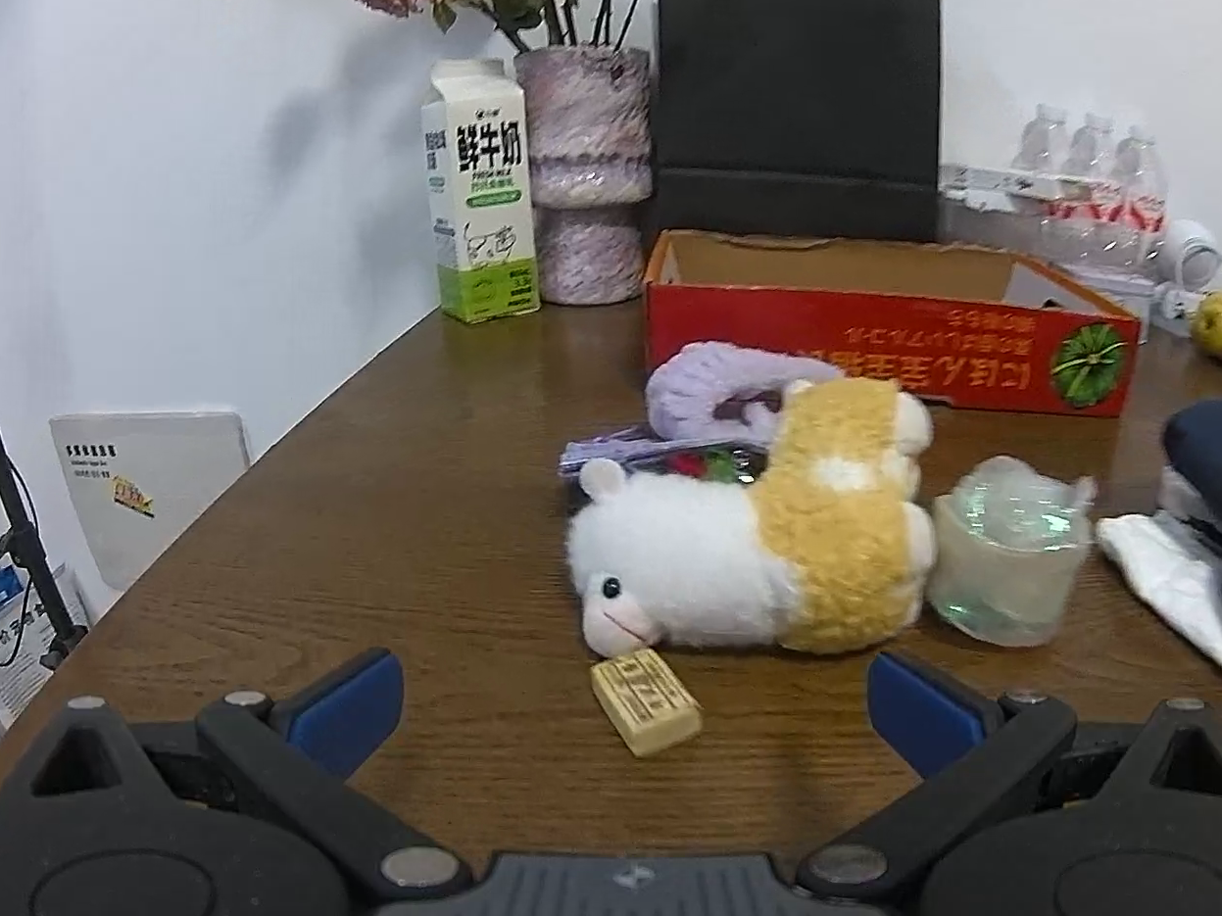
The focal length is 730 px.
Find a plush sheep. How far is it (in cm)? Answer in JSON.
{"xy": [816, 556], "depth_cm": 20.7}
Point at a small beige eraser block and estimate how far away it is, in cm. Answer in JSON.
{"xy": [653, 711], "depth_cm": 19.9}
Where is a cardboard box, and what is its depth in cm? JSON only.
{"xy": [974, 326], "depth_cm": 40.2}
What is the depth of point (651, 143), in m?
0.61
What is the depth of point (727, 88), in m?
0.57
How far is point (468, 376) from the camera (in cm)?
49.6
